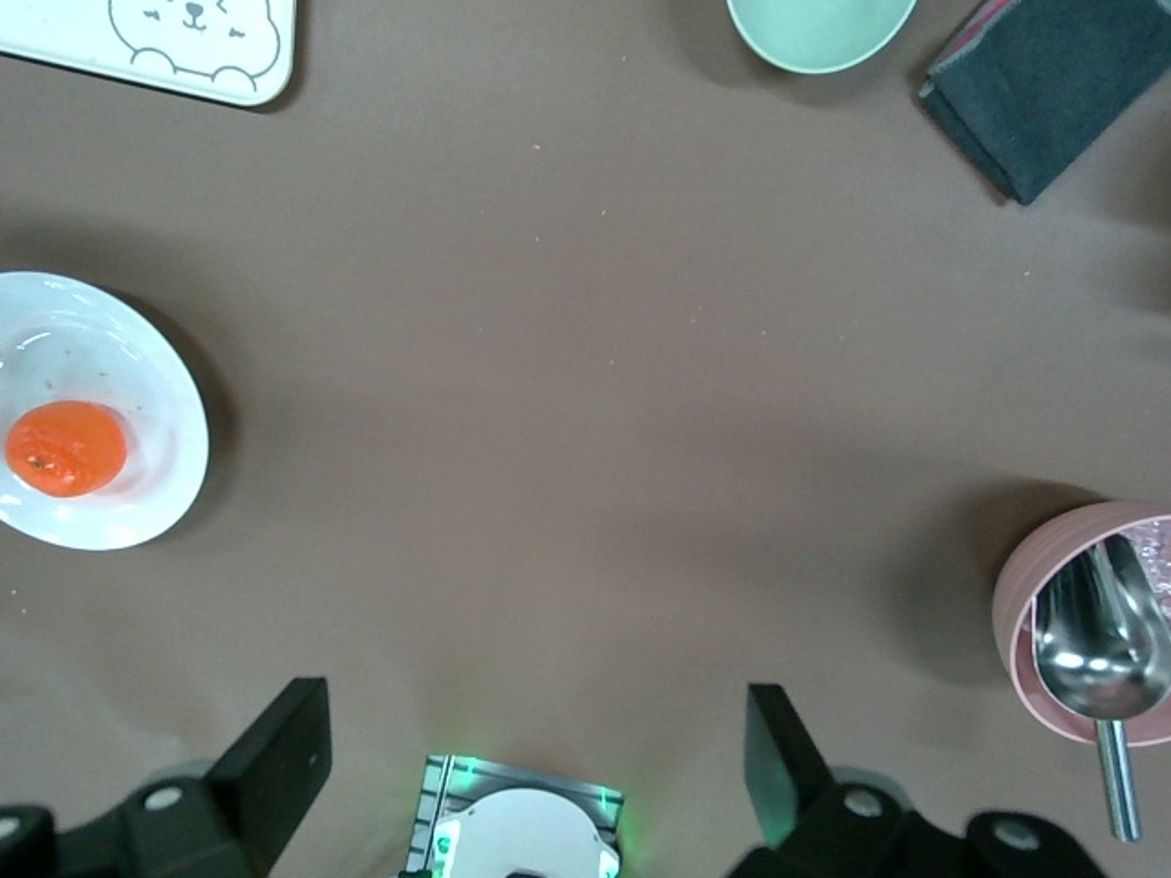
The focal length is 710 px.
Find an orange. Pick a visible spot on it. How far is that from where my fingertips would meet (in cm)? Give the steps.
Where the fingertips would meet: pixel (543, 699), depth ≈ 16.4 cm
Orange: pixel (66, 447), depth ≈ 52.9 cm
Ahead = object depth - fingertip depth = 52.9 - 16.4 = 36.5 cm
Right of the fingertips ≈ -38.4 cm
Down from the fingertips ≈ -5.6 cm
Distance = √(ahead² + right² + down²) = √(36.5² + (-38.4)² + (-5.6)²) = 53.3 cm
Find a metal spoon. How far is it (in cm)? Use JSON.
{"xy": [1100, 626], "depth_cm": 54.0}
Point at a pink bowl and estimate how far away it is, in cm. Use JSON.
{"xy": [1080, 529], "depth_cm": 51.4}
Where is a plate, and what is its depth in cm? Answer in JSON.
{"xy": [75, 342], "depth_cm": 55.2}
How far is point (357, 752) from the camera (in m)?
0.687
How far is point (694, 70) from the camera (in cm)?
48.5
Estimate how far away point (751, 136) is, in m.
0.498
